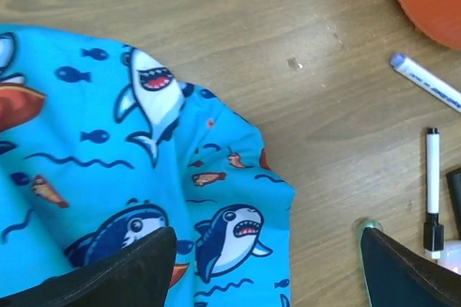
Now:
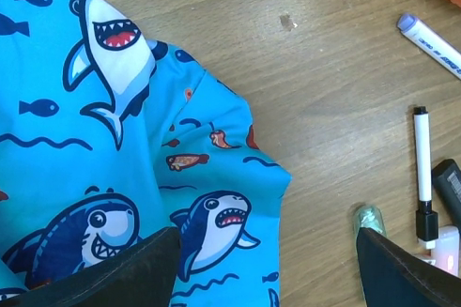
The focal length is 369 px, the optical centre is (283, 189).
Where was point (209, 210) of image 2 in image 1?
[228, 222]
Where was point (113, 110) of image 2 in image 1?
[150, 137]
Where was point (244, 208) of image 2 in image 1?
[258, 221]
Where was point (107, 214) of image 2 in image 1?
[143, 221]
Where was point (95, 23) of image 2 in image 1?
[139, 71]
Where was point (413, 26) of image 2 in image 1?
[403, 63]
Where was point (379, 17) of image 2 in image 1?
[373, 56]
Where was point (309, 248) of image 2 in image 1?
[317, 258]
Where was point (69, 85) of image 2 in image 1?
[118, 119]
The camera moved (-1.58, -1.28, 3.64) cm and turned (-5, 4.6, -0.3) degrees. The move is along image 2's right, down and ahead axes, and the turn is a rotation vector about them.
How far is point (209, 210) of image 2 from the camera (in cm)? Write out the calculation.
Same point in image 1: (228, 222)
Lens distortion: small
With the camera's turn undone = (228, 222) rotated by (5, -4.6, 0.3) degrees = (197, 190)
Disparity in y = 190 - 210 = -20 px
Pixels from centre = 190 - 189 = 1 px
Depth = (focal length * move down - pixels from centre * move ahead) / disparity = (369 * (-1.28) - 1 * 3.64) / (-20) = (-472.32 - 3.64) / (-20) = -475.96 / (-20) = 23.8 cm
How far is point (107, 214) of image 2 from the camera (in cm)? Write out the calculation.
Same point in image 1: (143, 221)
Lens distortion: small
With the camera's turn undone = (143, 221) rotated by (5, -4.6, 0.3) degrees = (108, 188)
Disparity in y = 188 - 214 = -26 px
Pixels from centre = 188 - 189 = -1 px
Depth = (focal length * move down - pixels from centre * move ahead) / disparity = (369 * (-1.28) - (-1) * 3.64) / (-26) = (-472.32 - (-3.64)) / (-26) = -468.68 / (-26) = 18.0 cm
